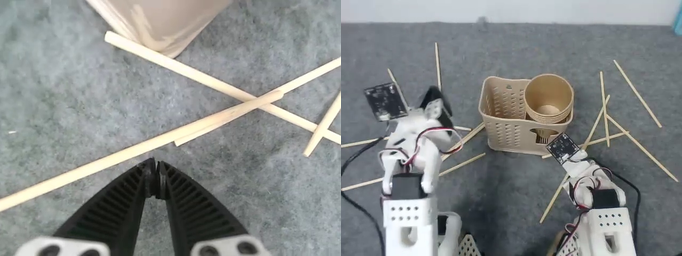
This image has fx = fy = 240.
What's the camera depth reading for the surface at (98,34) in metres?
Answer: 0.129 meters.
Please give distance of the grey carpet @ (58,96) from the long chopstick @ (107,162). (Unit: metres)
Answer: 0.043 meters.
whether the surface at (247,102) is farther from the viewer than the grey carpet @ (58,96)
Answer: Yes.
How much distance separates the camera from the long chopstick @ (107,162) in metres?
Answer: 0.133 meters.
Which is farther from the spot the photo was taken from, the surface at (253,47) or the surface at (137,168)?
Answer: The surface at (253,47).
